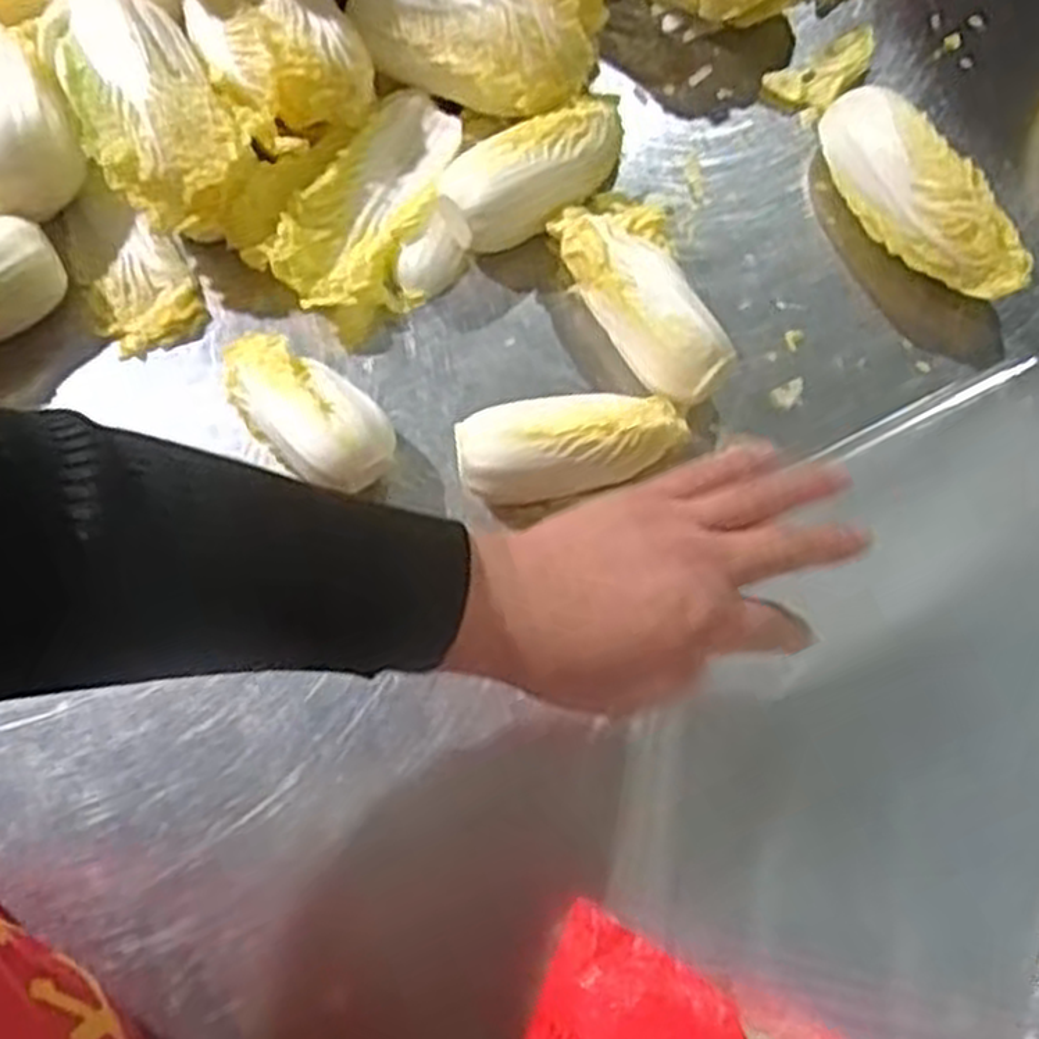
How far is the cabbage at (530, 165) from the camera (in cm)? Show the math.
Endpoints: (440, 194), (617, 101)
Real span: about 10.3 cm
Span in pixels = sqrt((617 - 440)^2 + (194 - 101)^2) = 200 px
Focal length: about 1070 px
Distance = focal length * real span / span in pixels = 1070 * 10.3 / 200 = 55.1 cm
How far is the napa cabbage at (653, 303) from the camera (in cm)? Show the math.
Endpoints: (587, 207), (691, 407)
Real span: about 11.0 cm
Span in pixels = sqrt((691 - 587)^2 + (407 - 207)^2) = 225 px
Distance = focal length * real span / span in pixels = 1070 * 11.0 / 225 = 52.3 cm
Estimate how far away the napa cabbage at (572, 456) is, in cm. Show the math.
Endpoints: (457, 464), (687, 424)
Real span: about 11.0 cm
Span in pixels = sqrt((687 - 457)^2 + (464 - 424)^2) = 233 px
Distance = focal length * real span / span in pixels = 1070 * 11.0 / 233 = 50.5 cm
